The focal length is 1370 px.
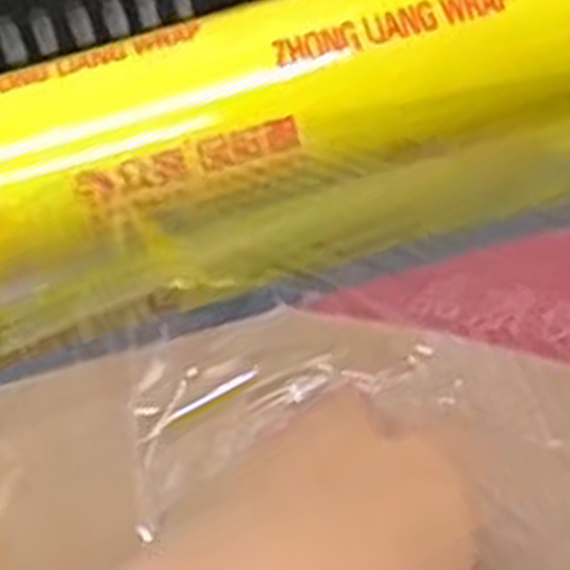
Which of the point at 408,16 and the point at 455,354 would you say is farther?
the point at 408,16

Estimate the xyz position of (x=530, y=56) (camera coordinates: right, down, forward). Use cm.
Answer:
(10.5, -9.8, 57.7)

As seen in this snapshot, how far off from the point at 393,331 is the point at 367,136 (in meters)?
0.16

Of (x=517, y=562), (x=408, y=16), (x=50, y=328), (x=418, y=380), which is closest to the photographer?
(x=517, y=562)

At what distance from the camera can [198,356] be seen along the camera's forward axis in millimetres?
440

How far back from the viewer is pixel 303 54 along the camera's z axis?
57.7 cm

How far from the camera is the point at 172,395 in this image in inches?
17.03

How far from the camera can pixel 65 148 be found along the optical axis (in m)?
0.57

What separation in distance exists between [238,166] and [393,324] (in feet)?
0.53

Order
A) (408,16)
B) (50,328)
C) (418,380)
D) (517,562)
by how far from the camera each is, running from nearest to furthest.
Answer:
(517,562), (418,380), (408,16), (50,328)

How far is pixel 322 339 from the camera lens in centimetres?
44.2

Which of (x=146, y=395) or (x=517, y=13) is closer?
(x=146, y=395)

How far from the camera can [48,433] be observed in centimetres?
42.8

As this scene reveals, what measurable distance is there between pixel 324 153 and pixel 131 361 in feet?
0.58

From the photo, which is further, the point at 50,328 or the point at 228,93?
the point at 50,328

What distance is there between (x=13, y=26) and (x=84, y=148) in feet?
0.72

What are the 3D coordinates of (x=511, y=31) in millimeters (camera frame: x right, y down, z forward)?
(97, -109, 578)

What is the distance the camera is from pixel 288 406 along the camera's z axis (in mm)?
420

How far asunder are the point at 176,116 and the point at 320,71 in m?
0.06

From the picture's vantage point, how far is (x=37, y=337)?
690 millimetres

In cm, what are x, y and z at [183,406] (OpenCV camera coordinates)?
(-3.1, 3.7, 43.1)

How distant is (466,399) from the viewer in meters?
0.42

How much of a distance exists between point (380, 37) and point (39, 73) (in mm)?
148
